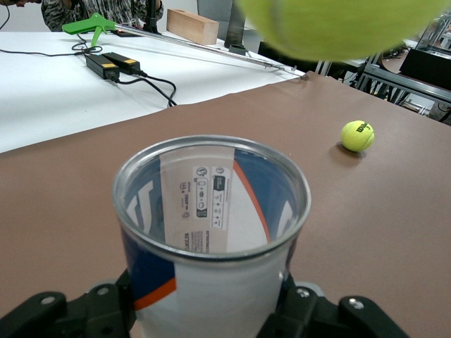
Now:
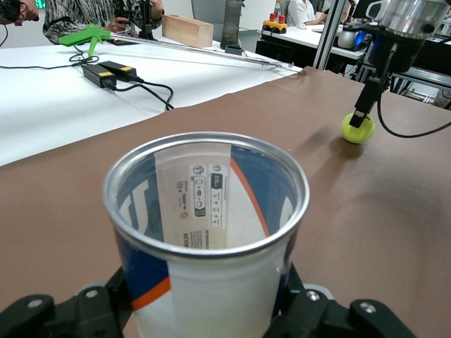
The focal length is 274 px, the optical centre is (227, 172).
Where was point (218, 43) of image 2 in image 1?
[222, 41]
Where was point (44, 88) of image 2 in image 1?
[45, 75]
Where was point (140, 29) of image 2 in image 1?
[144, 22]
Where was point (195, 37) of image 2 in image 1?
[200, 34]
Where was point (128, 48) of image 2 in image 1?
[132, 41]
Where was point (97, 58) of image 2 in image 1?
[100, 48]
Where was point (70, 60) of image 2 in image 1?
[73, 48]
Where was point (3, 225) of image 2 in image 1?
[2, 214]
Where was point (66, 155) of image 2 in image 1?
[68, 146]
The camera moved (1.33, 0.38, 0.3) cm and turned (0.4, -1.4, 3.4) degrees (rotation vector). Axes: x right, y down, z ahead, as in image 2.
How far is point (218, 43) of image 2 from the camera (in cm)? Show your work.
Same point in image 1: (222, 41)
Lens distortion: small
With the camera's turn undone = (222, 41) rotated by (-0.4, 1.4, -3.4) degrees = (221, 44)
Parallax in x = 221 − 218 = 3 px, too small to triangulate
Depth by eye ≈ 132.2 cm
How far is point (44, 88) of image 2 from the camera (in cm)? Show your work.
Same point in image 1: (45, 75)
Lens distortion: small
With the camera's turn undone = (45, 75) rotated by (-0.4, 1.4, -3.4) degrees = (50, 89)
Parallax in x = 50 − 44 = 6 px, too small to triangulate
Depth by eye ≈ 66.8 cm
